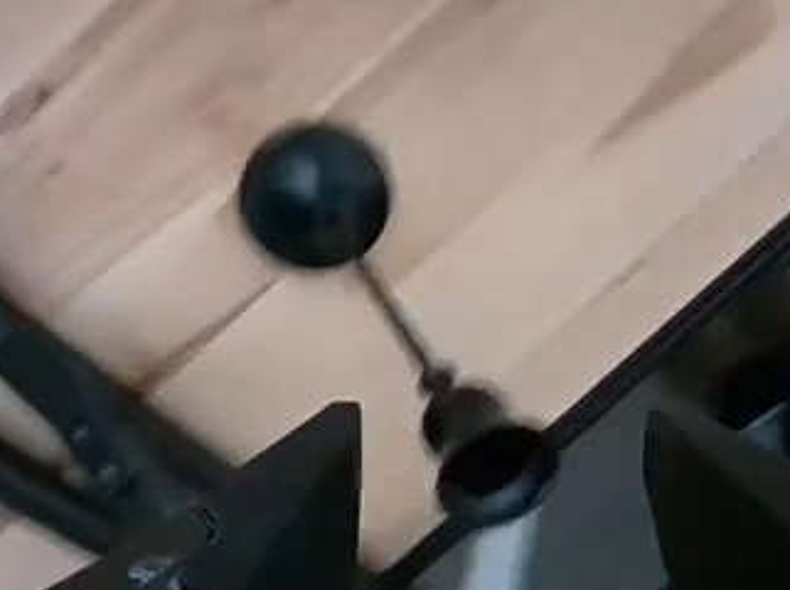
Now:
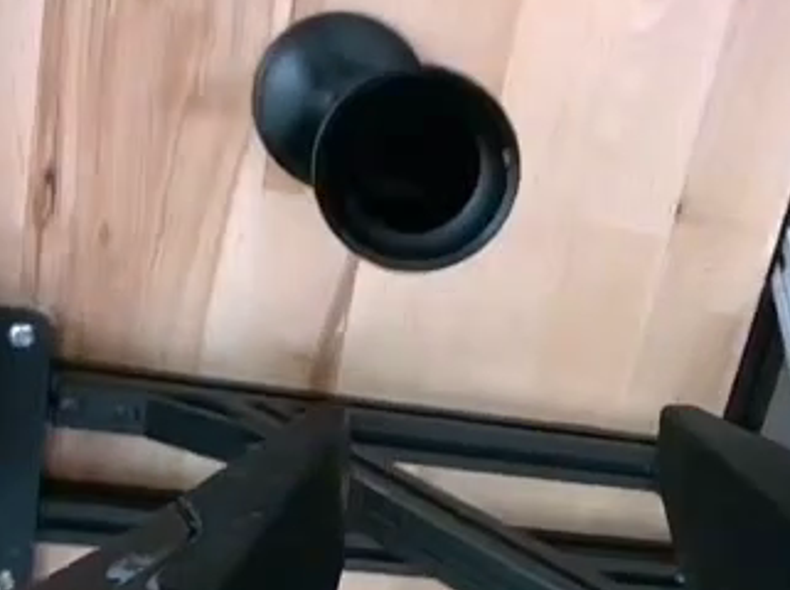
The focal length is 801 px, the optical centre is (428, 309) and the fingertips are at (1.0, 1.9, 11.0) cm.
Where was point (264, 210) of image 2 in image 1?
[203, 232]
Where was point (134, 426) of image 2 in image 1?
out of view
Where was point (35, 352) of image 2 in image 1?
out of view
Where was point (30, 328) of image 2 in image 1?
out of view
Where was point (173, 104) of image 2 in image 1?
[193, 112]
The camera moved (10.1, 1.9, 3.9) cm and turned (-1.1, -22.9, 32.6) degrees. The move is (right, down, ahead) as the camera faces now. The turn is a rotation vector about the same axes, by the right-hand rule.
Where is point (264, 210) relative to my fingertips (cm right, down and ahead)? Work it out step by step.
Match in image 1: (203, 232)
Lens distortion: small
With the camera's turn undone = (203, 232) rotated by (1.1, 22.9, -32.6) degrees = (503, 261)
Parallax in x = 503 - 264 = 239 px
Pixels from centre = 503 - 428 = 75 px
Depth = (focal length * move right - pixels from centre * move ahead) / parallax = (801 * 10.1 - 75 * 3.9) / 239 = (8090.1 - 292.5) / 239 = 7797.6 / 239 = 32.6 cm
Right of the camera = (x - centre x) * depth / focal length = (264 - 428) * 32.6 / 801 = -6.7 cm
Down from the camera = (y - centre y) * depth / focal length = (210 - 309) * 32.6 / 801 = -4.0 cm
Offset = (right, down, depth) - fingertips = (-6.7, -4.0, 32.6) - (1.0, 1.9, 11.0) = (-7.7, -5.9, 21.6) cm
Would closing now pinch that exact spot? no
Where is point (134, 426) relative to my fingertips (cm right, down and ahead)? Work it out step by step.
Match in image 1: out of view, so can't triangulate
Estimated depth ~ 31.8 cm
Right of the camera = (x - centre x) * depth / focal length = (134 - 428) * 31.8 / 801 = -11.7 cm
Down from the camera = (y - centre y) * depth / focal length = (426 - 309) * 31.8 / 801 = 4.6 cm
Offset = (right, down, depth) - fingertips = (-11.7, 4.6, 31.8) - (1.0, 1.9, 11.0) = (-12.7, 2.7, 20.8) cm
Would closing now pinch that exact spot? no
